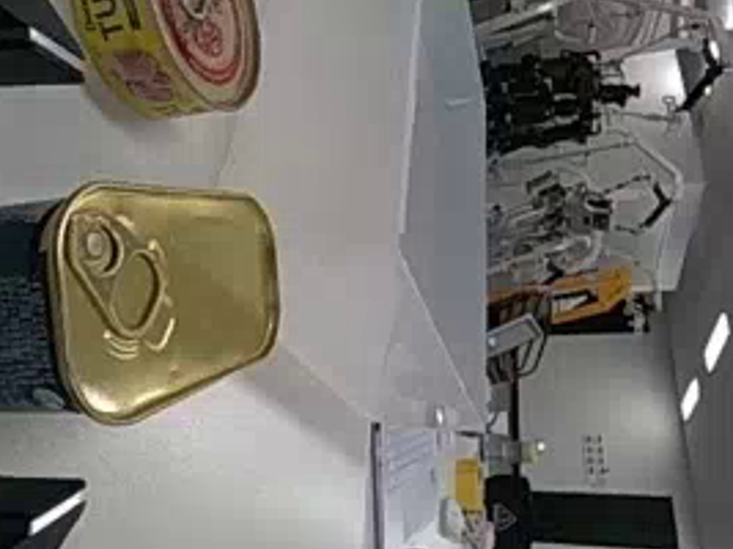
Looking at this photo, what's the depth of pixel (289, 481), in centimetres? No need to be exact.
33
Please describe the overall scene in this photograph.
The image appears turned on its side and shows a rectangular can with a gold lid next to a round, yellow-labelled can on a white surface. Dark gripper fingers are visible at one edge. In the background are robotic-looking equipment, an orange object and ceiling lights in a room with pale walls.
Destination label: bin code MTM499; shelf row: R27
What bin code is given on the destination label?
MTM499
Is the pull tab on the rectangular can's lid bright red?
No, it is gold.
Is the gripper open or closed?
The gripper is open.
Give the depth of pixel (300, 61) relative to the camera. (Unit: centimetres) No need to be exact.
29
